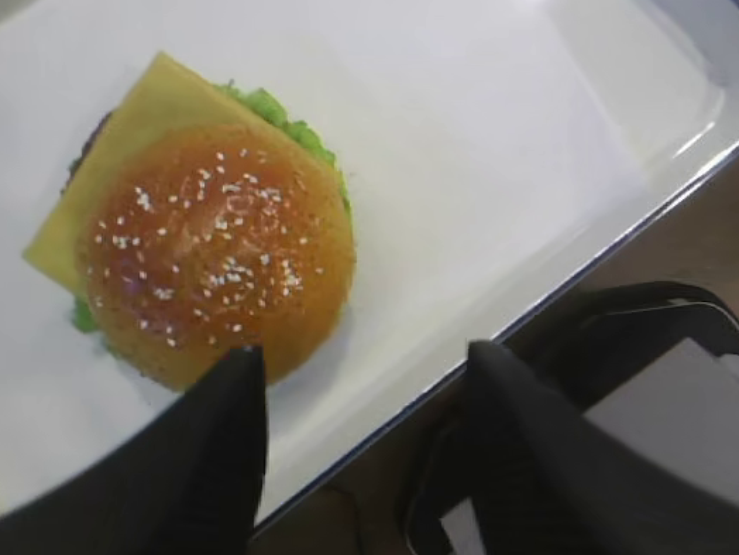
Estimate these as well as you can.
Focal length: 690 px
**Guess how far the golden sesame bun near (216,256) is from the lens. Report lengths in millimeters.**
213 millimeters

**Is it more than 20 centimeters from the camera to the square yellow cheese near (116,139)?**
yes

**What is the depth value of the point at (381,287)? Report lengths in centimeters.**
28.3 centimeters

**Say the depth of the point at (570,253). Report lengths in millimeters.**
265 millimeters

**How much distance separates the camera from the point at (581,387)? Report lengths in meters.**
0.881 meters

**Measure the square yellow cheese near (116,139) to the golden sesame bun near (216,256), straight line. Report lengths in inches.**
2.6 inches

